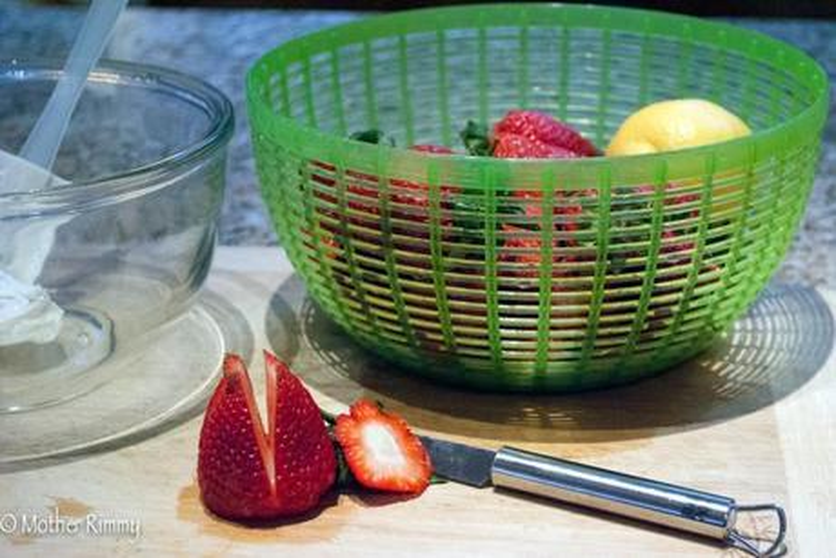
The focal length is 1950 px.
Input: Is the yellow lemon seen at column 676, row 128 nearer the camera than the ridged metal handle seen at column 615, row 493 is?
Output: No
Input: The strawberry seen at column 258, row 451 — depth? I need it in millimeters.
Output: 649 millimetres
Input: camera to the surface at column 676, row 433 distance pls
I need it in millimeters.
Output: 716 millimetres
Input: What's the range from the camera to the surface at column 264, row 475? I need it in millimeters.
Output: 650 millimetres
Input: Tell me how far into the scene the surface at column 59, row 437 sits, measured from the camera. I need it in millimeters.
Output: 723 millimetres
